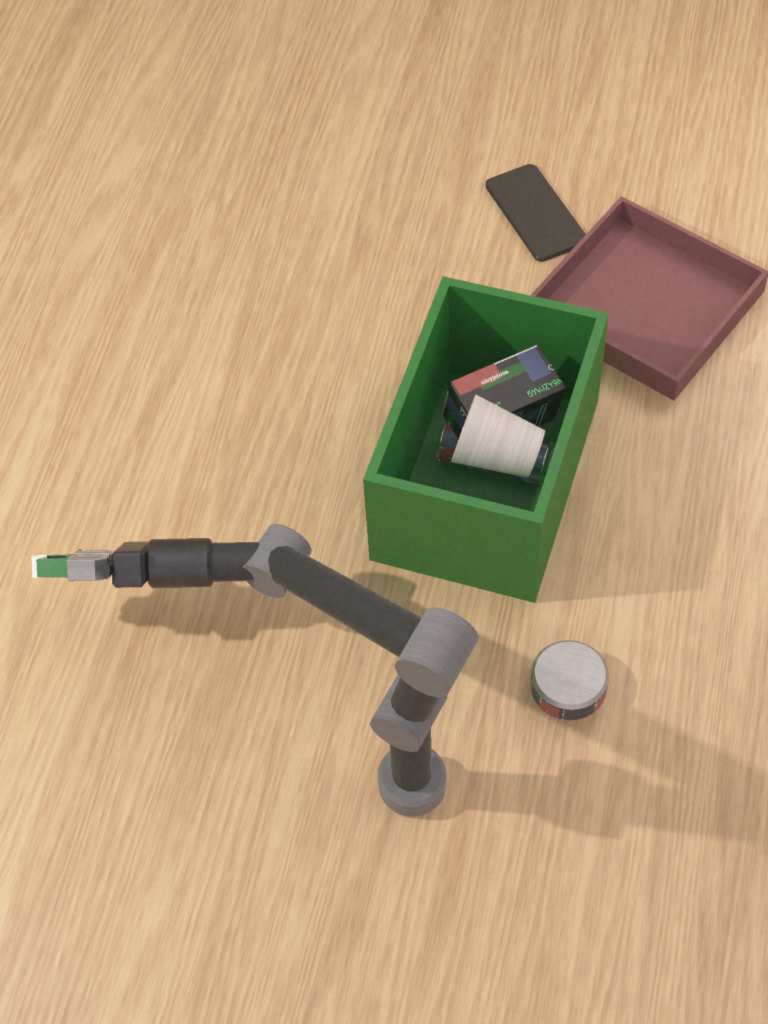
**Along the viewing direction, how far away is the phone at (535, 212), in feet?**
7.3 feet.

**The box at (508, 389): less than 3 feet from camera?**
No.

**depth check: the cup at (498, 440) vs the tray at (656, 293), which is farther**
The tray.

**Give the depth of the point at (578, 460) relative to the camera. In feet, please.**
6.6 feet.

**How far back from the lens is the point at (621, 225), in feet?**
7.3 feet.

**From this vantage point, how far off is the point at (707, 276), in feet?**
7.1 feet.

**Give me the range from the camera to the point at (608, 463). In feet, please.**
6.6 feet.

